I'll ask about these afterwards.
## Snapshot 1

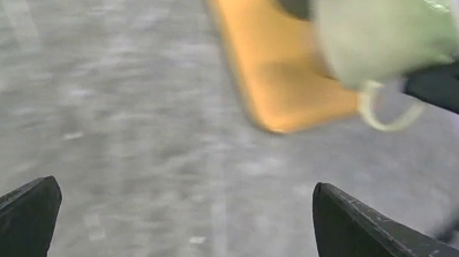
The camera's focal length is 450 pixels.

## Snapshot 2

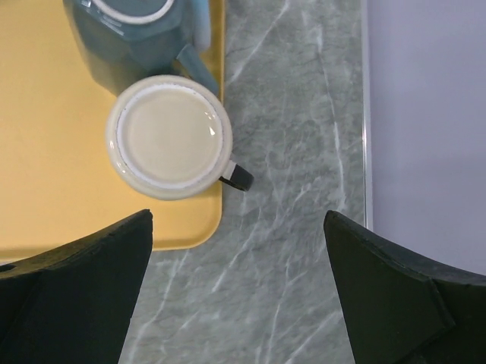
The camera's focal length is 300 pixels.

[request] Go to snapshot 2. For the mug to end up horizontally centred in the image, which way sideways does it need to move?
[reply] right
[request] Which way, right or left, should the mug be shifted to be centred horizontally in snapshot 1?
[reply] left
